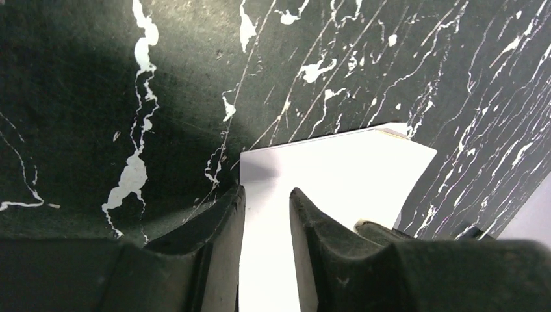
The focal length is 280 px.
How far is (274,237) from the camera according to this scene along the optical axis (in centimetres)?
19.2

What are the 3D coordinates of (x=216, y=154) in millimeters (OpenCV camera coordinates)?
(-26, -2, 135)

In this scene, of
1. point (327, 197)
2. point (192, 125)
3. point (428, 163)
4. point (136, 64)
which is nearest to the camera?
point (136, 64)

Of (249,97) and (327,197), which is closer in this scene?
(249,97)

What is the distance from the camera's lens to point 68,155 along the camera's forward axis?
103 mm

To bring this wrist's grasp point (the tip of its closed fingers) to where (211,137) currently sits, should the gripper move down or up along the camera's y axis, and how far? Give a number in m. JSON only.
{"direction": "up", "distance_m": 0.027}

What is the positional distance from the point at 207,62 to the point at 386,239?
18.8 centimetres

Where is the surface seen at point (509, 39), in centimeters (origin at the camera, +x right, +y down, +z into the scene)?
(19.0, -9.5, 22.1)

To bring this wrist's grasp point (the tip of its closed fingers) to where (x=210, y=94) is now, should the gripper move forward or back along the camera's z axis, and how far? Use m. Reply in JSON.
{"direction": "back", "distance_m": 0.030}

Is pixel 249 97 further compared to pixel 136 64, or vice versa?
pixel 249 97

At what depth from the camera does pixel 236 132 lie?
0.442 feet

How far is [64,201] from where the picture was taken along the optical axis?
11.0cm

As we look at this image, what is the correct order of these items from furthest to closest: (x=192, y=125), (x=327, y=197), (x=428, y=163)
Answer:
(x=428, y=163) > (x=327, y=197) > (x=192, y=125)

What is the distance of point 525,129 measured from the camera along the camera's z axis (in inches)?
13.55

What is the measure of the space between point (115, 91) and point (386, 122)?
16.3 centimetres

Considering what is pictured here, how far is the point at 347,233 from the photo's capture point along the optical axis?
0.085 meters

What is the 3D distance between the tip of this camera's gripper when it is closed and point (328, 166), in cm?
5.2

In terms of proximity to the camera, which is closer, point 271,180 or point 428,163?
point 271,180

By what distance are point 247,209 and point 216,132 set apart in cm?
5.7

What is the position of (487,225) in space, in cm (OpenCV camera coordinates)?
(38.4, 11.9, 49.1)

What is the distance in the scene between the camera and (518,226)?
1.918 ft

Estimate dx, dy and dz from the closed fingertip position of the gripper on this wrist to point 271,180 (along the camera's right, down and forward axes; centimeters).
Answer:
(0.3, -0.5, 1.4)

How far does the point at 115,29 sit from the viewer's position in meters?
0.092

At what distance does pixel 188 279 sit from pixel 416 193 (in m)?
0.273

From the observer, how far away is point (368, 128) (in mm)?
183

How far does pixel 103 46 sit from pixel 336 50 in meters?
0.103

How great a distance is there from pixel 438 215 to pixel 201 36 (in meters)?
0.340
